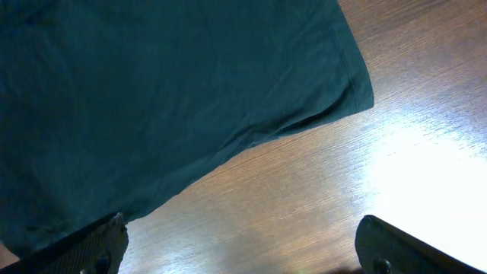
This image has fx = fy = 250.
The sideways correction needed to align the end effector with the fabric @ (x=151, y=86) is 13.5 cm to the left.
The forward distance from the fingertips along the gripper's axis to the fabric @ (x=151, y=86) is 28.9 cm.
